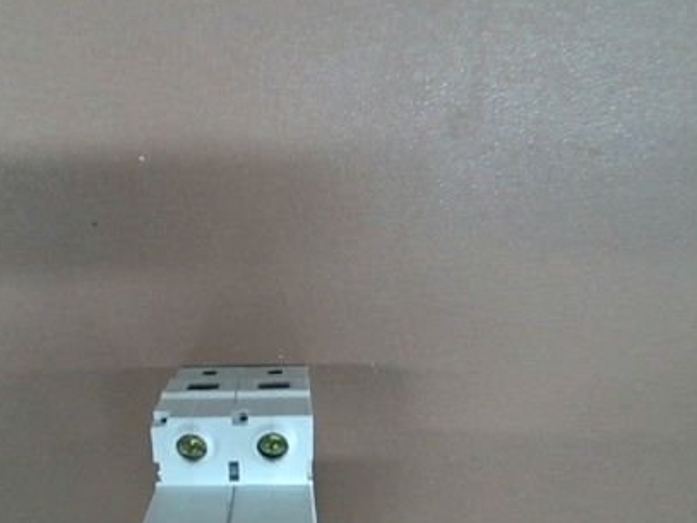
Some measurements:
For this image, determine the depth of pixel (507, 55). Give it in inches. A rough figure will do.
about 7 in
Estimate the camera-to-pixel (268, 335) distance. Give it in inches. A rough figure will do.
about 7 in
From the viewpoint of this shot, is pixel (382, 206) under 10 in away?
yes
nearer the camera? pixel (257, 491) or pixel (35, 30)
pixel (257, 491)
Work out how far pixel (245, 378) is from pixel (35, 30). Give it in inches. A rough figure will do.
about 4 in
